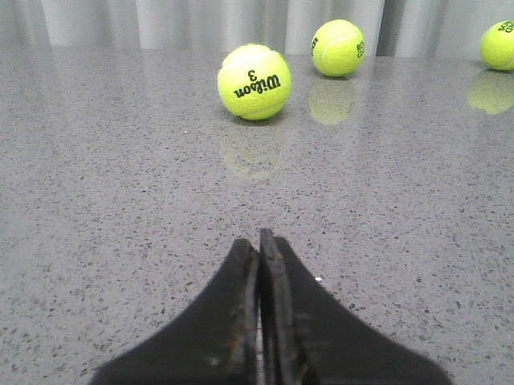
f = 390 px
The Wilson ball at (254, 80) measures 6.8 cm across.
